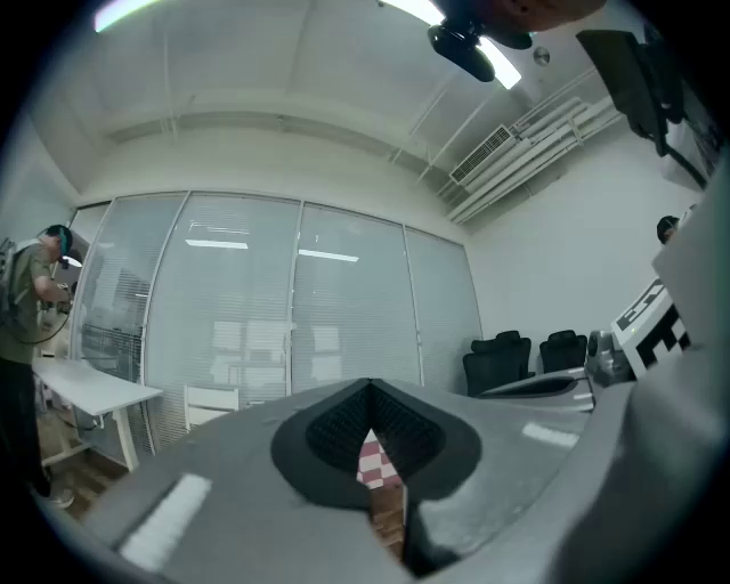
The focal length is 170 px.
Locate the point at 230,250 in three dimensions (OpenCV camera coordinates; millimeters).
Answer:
(-971, -305, 1026)

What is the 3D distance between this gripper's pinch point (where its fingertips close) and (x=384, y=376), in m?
1.297

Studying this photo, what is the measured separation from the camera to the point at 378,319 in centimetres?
136.3

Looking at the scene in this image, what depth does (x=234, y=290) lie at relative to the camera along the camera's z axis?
38.58 inches

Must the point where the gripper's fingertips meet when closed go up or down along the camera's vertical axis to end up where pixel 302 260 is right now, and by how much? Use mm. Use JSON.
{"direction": "up", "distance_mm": 298}

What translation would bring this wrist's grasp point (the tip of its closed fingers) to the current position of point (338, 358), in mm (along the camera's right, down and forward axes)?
(-210, 410, 1048)

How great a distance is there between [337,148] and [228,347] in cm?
232.4

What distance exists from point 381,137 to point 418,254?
1.462 m

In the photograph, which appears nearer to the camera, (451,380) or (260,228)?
(260,228)

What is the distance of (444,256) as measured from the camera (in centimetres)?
194.7

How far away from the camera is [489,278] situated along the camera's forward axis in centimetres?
193.2

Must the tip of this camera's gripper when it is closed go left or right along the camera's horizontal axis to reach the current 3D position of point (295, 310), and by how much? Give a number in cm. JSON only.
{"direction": "left", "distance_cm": 49.6}

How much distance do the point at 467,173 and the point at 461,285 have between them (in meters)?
1.331

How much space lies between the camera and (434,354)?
4.878 ft

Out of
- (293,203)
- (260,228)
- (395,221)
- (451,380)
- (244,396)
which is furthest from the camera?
(395,221)

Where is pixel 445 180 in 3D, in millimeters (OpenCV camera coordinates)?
(1221, -1752, 2271)

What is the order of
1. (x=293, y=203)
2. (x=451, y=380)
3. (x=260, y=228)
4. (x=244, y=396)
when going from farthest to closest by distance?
1. (x=451, y=380)
2. (x=293, y=203)
3. (x=260, y=228)
4. (x=244, y=396)

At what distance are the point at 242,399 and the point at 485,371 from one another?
5.998 ft

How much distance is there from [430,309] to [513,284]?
44.82 inches

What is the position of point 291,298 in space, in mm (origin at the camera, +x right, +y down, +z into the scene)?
(-519, 37, 1128)

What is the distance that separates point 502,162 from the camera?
133.4cm

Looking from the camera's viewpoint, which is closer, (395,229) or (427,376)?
(427,376)

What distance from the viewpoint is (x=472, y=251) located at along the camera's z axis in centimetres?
219.3

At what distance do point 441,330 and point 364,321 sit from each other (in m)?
0.828

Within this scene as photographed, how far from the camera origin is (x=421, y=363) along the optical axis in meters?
1.406

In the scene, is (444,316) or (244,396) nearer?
(244,396)

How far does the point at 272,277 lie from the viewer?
111.1 cm
